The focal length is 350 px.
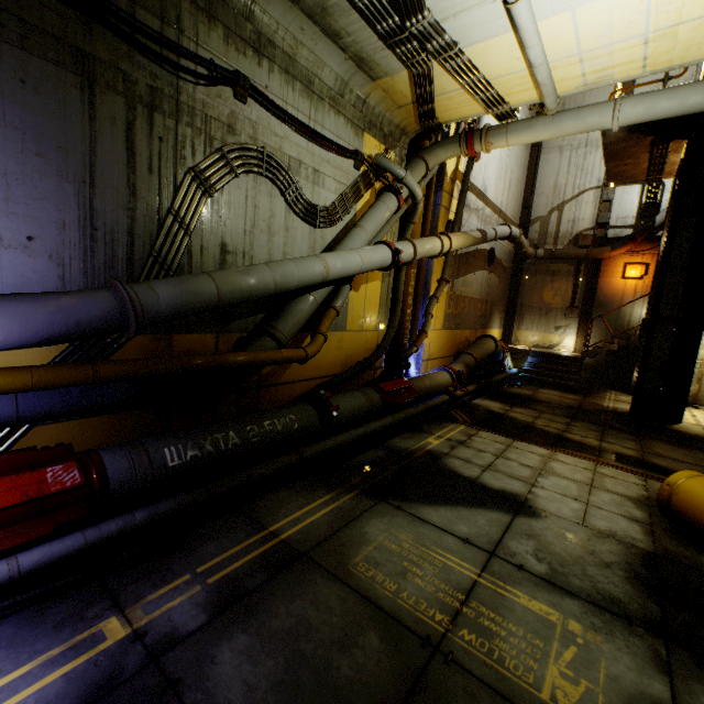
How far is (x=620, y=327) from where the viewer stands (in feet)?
53.4

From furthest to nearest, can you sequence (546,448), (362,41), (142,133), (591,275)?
(591,275) → (546,448) → (362,41) → (142,133)

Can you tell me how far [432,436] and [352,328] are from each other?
3150mm

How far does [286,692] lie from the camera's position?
2.41 meters

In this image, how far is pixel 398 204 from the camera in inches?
317

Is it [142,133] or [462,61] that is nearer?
[142,133]

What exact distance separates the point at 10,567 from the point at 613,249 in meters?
20.4

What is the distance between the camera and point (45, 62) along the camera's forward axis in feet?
12.3

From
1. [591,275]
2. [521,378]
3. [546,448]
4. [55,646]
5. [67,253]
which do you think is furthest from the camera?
[591,275]

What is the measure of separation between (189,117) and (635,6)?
647 cm

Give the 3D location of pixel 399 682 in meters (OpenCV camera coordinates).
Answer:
(0.35, 2.39, 2.54)

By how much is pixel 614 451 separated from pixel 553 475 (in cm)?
261

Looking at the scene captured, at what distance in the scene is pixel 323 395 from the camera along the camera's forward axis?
6.22 metres

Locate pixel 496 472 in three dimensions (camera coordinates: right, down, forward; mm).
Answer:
(2504, 2085, 6094)

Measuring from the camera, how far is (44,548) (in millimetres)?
3076

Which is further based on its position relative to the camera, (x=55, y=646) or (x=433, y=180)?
(x=433, y=180)

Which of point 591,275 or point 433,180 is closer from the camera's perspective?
point 433,180

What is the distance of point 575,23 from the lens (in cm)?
535

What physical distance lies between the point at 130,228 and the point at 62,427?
8.70 ft

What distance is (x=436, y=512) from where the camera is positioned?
4730mm

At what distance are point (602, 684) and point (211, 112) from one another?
7.64m

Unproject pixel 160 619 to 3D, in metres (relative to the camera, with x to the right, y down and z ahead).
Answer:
(-1.55, 2.17, 2.85)

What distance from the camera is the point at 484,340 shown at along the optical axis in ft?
45.2
